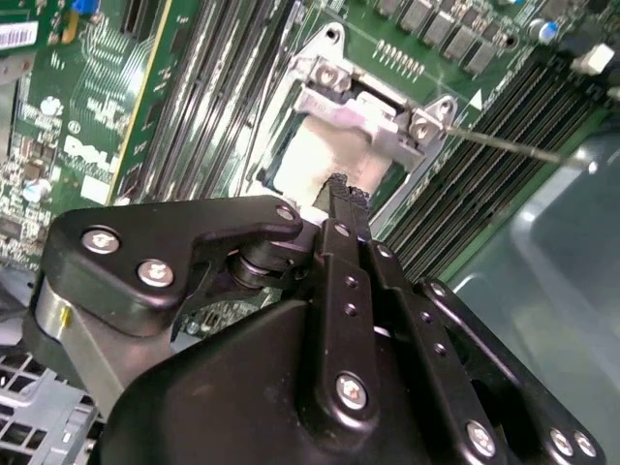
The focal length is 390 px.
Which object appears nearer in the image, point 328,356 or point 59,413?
point 328,356

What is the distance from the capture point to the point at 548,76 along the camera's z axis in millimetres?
151

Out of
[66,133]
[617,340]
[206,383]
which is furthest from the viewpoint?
[66,133]

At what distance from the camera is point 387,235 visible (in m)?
0.20

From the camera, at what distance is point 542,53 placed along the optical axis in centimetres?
14.4

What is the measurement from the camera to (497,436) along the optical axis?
0.07 m

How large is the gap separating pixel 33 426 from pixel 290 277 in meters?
0.21

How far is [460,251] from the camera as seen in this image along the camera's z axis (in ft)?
0.65

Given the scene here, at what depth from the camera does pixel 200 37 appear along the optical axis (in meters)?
0.15

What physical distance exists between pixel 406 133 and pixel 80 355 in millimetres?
143

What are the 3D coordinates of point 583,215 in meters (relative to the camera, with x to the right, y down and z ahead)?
(0.115, -0.006, 0.159)

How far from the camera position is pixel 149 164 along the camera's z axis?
17.4cm

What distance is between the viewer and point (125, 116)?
6.62 inches

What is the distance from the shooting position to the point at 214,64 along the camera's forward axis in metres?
0.15

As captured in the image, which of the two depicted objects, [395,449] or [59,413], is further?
[59,413]

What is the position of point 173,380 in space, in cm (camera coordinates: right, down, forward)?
(-2.0, 2.2, 5.7)

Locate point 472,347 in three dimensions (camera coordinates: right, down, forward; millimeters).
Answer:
(44, 31, 102)

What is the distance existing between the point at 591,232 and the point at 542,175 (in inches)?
1.43

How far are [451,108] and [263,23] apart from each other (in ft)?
0.28

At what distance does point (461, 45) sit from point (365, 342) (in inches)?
4.84

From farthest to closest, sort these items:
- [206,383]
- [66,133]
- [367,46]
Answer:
[66,133] > [367,46] > [206,383]

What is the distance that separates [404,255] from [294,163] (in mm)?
78

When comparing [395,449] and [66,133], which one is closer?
[395,449]
